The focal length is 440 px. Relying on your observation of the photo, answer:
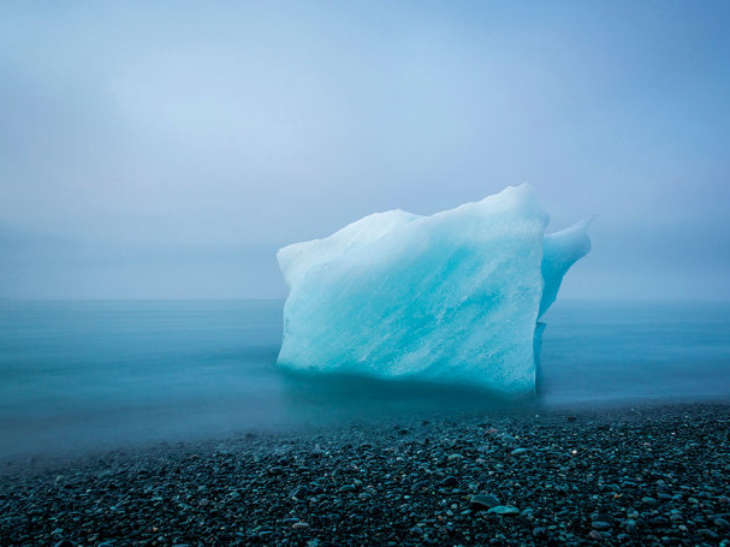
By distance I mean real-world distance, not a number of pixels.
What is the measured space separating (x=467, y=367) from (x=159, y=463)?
5.19 m

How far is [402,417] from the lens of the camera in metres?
6.75

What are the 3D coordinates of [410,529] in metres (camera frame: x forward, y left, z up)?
(3.13, -0.33, -1.82)

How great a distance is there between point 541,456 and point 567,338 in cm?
1737

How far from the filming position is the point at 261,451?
5385mm

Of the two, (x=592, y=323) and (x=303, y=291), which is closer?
(x=303, y=291)

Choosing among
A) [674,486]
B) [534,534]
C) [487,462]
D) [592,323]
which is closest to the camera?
[534,534]

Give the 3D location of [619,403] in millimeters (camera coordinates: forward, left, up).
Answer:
(7755, -4590, -2344)

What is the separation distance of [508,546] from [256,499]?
206cm

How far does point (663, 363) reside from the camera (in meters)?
12.7

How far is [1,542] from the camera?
131 inches

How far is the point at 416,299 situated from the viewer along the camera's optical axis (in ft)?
28.2

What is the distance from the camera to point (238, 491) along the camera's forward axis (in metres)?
3.96

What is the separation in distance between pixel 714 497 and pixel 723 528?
0.56 m

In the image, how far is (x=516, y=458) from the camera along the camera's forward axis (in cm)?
444

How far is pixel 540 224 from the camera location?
8.59m

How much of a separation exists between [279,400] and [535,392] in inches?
191

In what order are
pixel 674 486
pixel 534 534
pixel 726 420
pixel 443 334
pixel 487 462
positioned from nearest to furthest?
pixel 534 534 → pixel 674 486 → pixel 487 462 → pixel 726 420 → pixel 443 334

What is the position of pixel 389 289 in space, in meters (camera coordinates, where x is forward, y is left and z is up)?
(8.63, -0.48, -0.31)

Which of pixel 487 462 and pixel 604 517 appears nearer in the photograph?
pixel 604 517

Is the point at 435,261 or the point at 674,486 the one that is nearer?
the point at 674,486

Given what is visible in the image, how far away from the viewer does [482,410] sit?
22.7ft

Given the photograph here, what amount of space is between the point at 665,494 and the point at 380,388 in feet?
18.6
